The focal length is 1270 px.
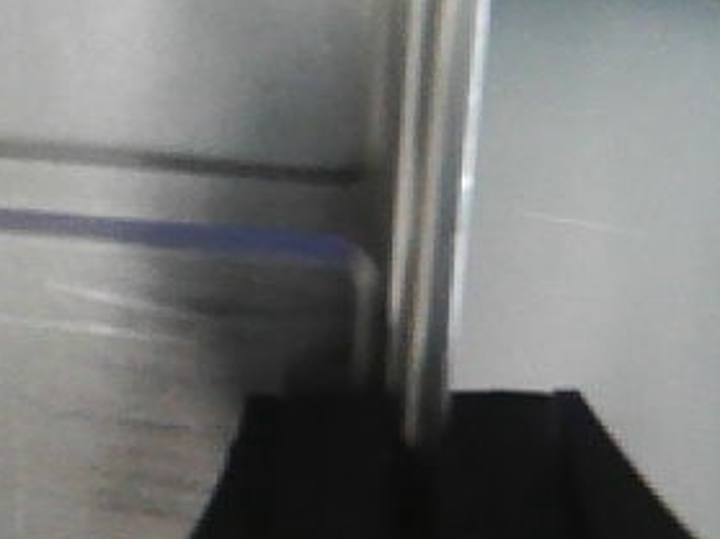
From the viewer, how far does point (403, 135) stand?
0.408 ft

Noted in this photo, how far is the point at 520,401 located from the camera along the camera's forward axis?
0.113 meters

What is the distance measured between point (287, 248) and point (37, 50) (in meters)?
0.032

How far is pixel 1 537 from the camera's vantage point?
0.480 ft

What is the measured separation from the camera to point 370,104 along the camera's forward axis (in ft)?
0.408

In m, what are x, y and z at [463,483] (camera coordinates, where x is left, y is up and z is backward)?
(-0.008, -0.017, -0.103)

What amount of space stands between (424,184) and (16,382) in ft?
0.164

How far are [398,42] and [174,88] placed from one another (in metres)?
0.023

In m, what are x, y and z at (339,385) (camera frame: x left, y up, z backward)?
(0.002, -0.012, -0.134)

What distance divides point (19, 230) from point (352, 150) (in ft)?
0.118

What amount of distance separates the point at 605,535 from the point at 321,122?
0.052 meters

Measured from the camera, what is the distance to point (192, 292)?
134 mm

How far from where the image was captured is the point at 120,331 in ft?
0.447

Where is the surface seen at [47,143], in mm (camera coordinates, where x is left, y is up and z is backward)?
(32, 13, -130)

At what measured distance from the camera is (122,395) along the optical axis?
13.9cm

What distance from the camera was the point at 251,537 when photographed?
9.6cm

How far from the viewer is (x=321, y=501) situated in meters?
0.100
